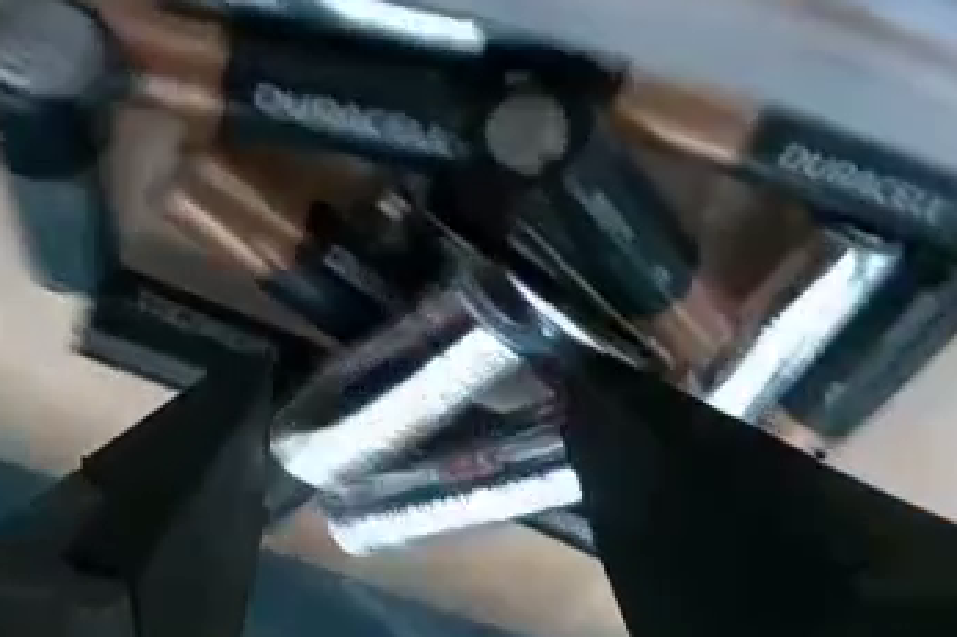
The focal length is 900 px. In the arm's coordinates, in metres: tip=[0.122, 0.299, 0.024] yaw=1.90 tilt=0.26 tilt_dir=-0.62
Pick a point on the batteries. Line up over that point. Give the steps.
Batteries: at (420, 318)
Spot straight below the gripper: (433, 378)
Offset right in the image ≈ -0.002 m
Offset up in the image ≈ 0.007 m
Image right, in the arm's axes = (cos(yaw), sin(yaw)) = (cos(1.90), sin(1.90)) = (-0.323, 0.946)
Image up, in the arm's axes = (-sin(yaw), cos(yaw)) = (-0.946, -0.323)
Move = offset right * image right + offset up * image up = -0.002 * (-0.323, 0.946) + 0.007 * (-0.946, -0.323) = (-0.006, -0.004) m
Goal = tip + move = (0.122, 0.299) + (-0.006, -0.004) = (0.116, 0.295) m
Length of the move = sqrt((-0.006)^2 + (-0.004)^2) = 0.007 m
Lined up before the move (within 0.02 m)? 0.007 < 0.02, so yes
